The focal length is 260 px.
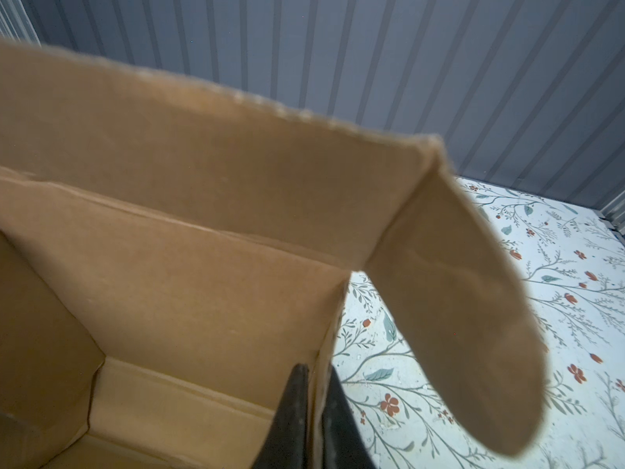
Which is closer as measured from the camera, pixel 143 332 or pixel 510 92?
pixel 143 332

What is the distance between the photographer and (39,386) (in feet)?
0.463

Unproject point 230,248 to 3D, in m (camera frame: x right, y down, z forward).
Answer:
(-0.028, 0.004, 0.089)

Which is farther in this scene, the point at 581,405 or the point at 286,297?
the point at 581,405

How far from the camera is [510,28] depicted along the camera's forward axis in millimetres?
374

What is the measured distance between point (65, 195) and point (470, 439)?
0.988ft

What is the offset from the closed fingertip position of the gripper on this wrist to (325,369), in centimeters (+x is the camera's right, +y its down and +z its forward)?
(0.4, -1.1, -1.6)

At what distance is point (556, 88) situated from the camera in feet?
1.349

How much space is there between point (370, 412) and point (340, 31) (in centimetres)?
48.1

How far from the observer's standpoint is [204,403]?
0.186 meters

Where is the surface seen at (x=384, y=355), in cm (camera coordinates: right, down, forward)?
(6.9, 10.8, 25.3)

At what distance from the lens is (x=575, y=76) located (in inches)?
15.67

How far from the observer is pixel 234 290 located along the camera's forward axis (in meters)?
0.106

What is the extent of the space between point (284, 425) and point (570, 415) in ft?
1.047

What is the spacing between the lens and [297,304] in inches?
4.04

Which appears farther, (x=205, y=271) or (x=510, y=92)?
(x=510, y=92)

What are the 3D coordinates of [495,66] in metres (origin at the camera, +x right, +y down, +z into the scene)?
(0.287, -0.248, 0.407)

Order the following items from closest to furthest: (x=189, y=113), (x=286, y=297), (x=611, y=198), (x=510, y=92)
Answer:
(x=189, y=113), (x=286, y=297), (x=510, y=92), (x=611, y=198)

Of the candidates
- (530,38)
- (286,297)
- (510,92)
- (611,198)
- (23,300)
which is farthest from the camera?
(611,198)

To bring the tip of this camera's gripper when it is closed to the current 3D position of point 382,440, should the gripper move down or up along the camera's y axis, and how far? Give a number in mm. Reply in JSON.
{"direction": "down", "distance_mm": 102}

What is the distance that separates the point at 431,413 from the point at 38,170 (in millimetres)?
285

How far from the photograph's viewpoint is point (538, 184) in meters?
0.521

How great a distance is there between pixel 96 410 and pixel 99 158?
0.204m

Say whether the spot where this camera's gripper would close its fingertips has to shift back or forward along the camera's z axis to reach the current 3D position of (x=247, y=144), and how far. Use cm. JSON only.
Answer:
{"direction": "back", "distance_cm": 4.2}

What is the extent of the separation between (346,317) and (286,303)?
18.2 cm

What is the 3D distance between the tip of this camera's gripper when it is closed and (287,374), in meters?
0.052

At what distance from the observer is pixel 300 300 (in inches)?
3.97
